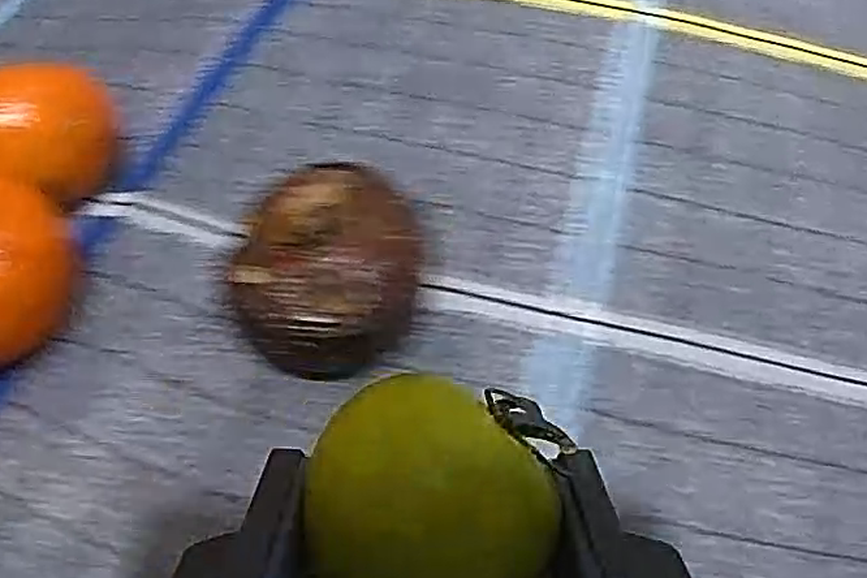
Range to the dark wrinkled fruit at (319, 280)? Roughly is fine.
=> 13 cm
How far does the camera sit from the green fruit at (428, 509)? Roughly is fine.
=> 9 cm
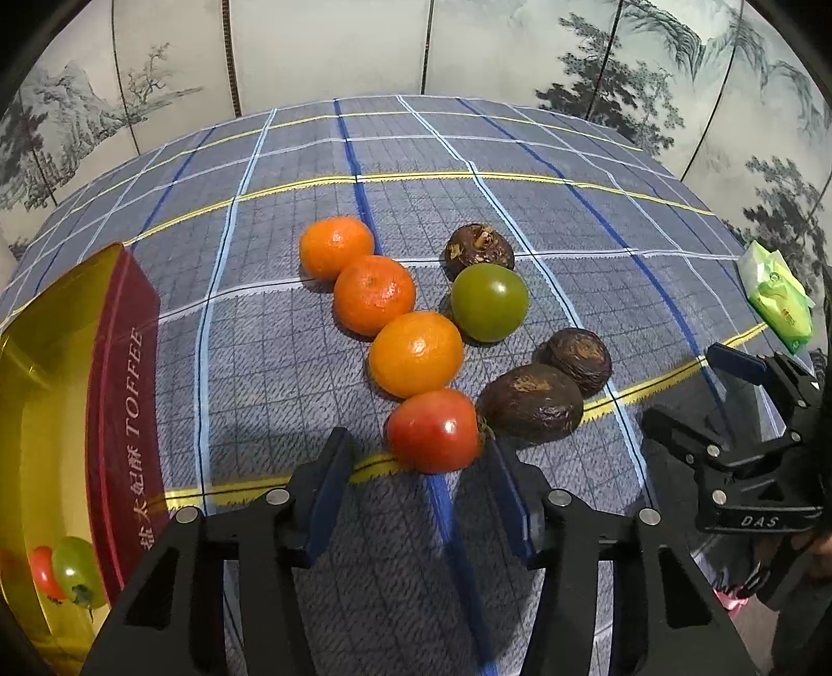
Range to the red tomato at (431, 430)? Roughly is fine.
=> 10 cm
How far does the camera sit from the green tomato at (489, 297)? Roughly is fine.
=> 13 cm
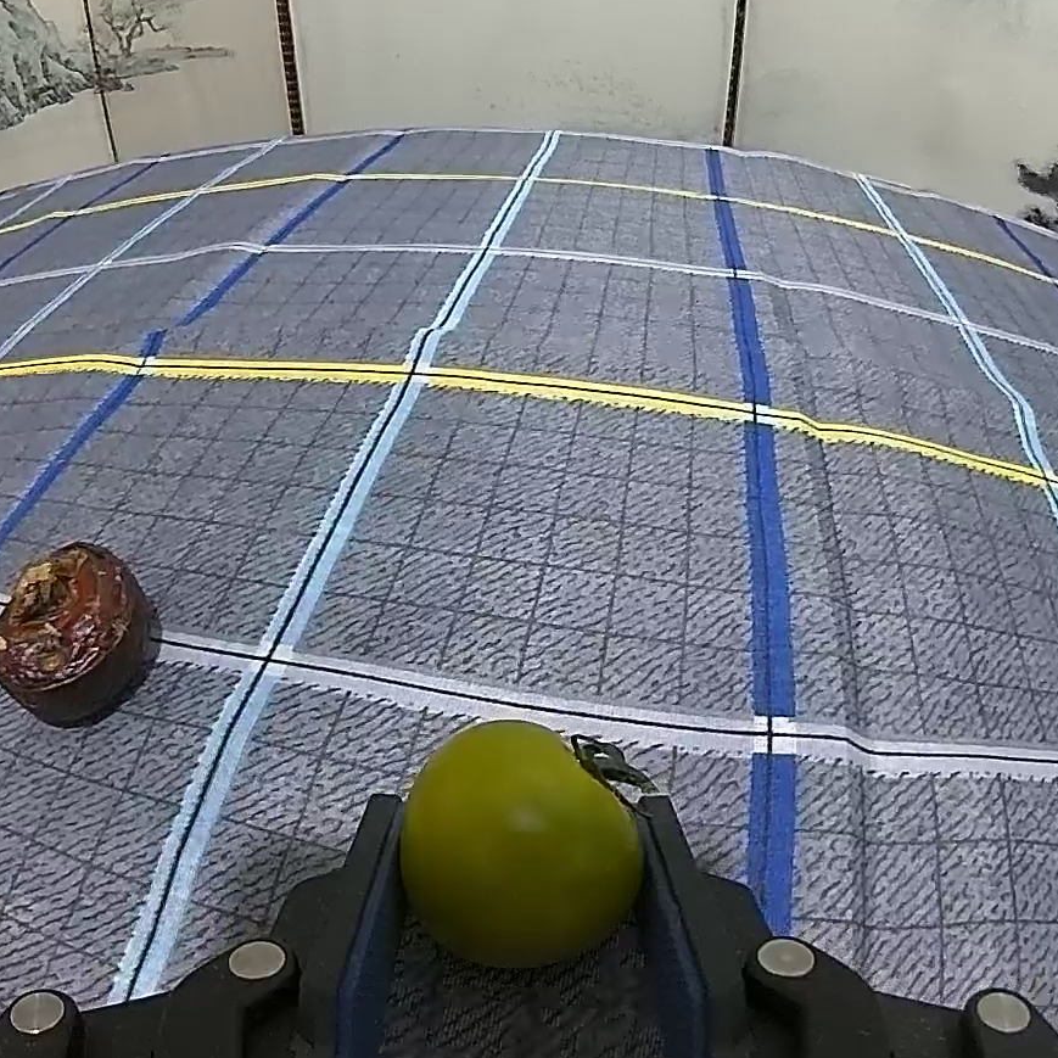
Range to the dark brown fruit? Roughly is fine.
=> 13 cm
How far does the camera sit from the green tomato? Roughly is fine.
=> 9 cm
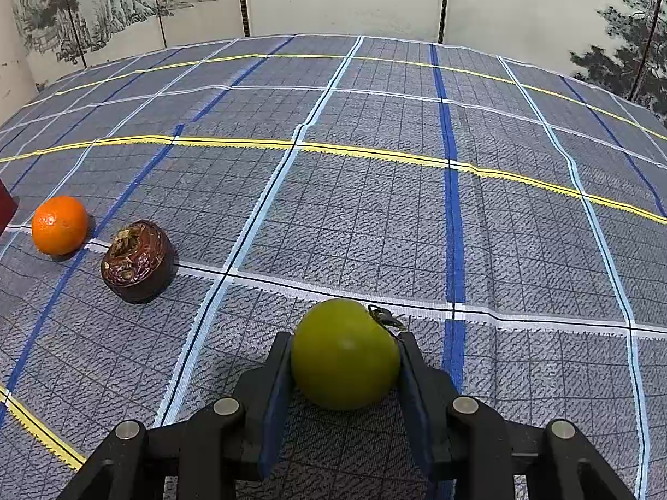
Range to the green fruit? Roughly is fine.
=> 9 cm
